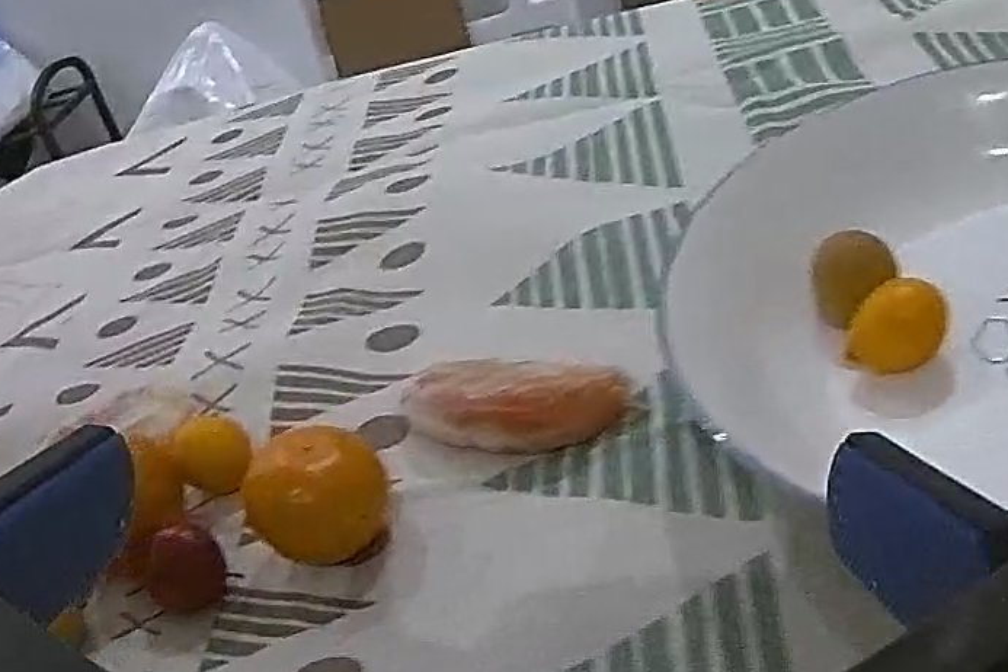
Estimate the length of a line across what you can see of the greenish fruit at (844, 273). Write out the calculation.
Actual span ≈ 2.5 cm
Edge pixels: (815, 303), (879, 239)
Span in the image = sqrt((879 - 815)^2 + (303 - 239)^2) = 91 px
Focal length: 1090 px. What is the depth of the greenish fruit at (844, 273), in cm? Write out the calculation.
Depth = focal length * actual span / span in the image = 1090 * 2.5 / 91 = 29.9 cm
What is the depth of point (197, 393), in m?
0.362
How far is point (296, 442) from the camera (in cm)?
28.1
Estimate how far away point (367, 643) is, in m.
0.250
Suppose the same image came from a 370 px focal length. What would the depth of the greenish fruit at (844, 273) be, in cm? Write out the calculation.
Depth = focal length * actual span / span in the image = 370 * 2.5 / 91 = 10.2 cm
